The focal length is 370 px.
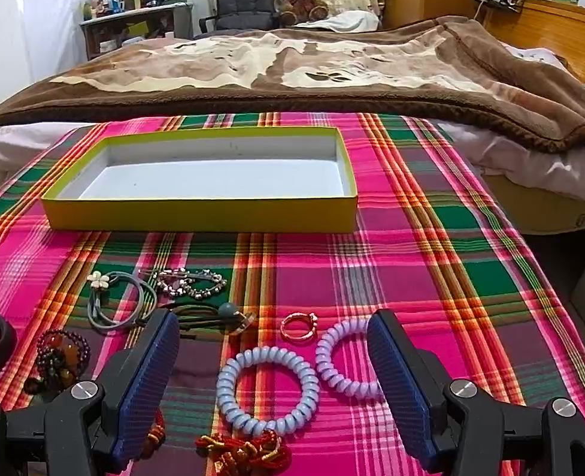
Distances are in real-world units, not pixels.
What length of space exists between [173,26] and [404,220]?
7.984ft

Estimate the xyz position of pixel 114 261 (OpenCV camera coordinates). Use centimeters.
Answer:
(-13.7, 1.9, 26.2)

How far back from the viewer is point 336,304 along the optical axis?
0.765 ft

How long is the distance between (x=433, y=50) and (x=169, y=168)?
150.0cm

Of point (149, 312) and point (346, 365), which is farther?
point (149, 312)

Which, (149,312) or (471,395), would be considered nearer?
(471,395)

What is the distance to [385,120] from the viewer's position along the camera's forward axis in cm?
48.5

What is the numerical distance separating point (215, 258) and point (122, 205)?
0.09 m

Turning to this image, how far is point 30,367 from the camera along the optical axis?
0.582 ft

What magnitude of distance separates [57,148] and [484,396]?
562mm

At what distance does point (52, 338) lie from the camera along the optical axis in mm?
178

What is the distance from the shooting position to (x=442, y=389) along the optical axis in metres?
0.08

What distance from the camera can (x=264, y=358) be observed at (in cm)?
19.2

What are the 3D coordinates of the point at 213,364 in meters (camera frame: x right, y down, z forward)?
(-0.043, 0.071, 0.195)

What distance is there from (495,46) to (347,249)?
130.8 centimetres

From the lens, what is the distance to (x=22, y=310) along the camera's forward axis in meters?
0.21

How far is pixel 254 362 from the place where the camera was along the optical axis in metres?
0.19

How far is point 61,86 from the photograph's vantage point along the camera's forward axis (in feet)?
2.54

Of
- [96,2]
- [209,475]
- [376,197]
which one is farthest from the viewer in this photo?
[96,2]

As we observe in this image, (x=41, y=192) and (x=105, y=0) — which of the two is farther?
(x=105, y=0)

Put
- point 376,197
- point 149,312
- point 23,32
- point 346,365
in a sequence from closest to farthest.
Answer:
1. point 346,365
2. point 149,312
3. point 376,197
4. point 23,32

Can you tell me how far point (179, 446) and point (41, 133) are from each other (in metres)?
0.71

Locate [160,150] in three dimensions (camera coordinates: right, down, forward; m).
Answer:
(-0.152, -0.100, 0.398)
